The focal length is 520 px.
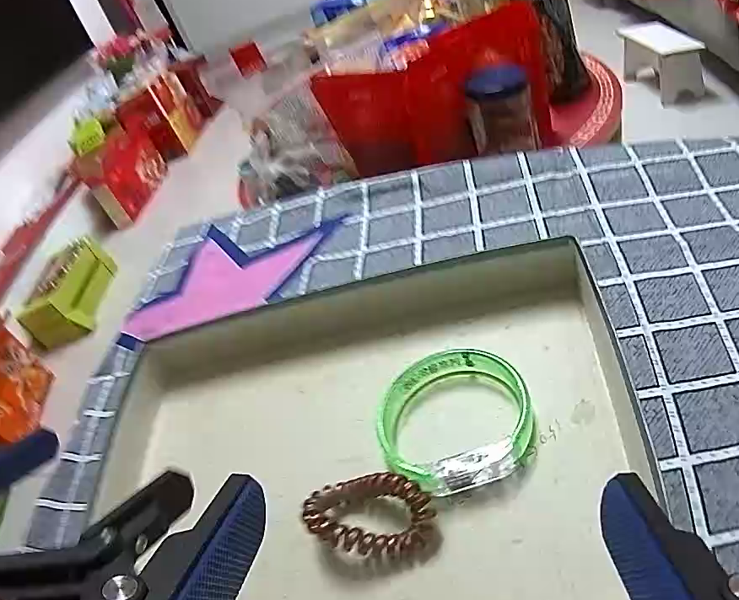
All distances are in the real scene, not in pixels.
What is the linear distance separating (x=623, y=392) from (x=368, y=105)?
584 mm

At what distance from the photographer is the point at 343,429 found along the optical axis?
0.266 meters

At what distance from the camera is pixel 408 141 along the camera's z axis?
2.262 feet

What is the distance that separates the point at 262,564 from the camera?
226mm

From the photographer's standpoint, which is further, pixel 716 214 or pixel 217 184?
pixel 217 184

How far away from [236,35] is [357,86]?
4260mm

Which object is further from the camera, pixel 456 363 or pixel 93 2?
pixel 93 2

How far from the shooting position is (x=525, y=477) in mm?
212

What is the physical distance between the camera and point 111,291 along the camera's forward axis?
5.662 ft

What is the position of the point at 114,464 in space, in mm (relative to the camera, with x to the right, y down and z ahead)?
(-160, 96, 281)

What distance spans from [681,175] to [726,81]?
4.971 feet

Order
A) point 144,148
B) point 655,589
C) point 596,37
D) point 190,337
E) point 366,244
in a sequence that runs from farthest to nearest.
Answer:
point 144,148
point 596,37
point 366,244
point 190,337
point 655,589

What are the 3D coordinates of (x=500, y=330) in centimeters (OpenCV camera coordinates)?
(7.0, 1.6, 27.4)

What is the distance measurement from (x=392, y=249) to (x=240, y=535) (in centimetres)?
28.3

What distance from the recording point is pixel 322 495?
225mm

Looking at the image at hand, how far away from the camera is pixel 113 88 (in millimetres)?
2378

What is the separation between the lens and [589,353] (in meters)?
0.245

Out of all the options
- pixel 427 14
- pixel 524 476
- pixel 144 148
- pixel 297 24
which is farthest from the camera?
pixel 297 24

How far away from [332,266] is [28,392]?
57.96 inches

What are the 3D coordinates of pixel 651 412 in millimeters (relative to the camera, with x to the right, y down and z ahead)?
(130, 51, 211)

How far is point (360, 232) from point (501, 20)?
471 mm

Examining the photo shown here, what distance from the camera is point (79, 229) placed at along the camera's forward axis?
1941 mm

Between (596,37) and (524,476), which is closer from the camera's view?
(524,476)
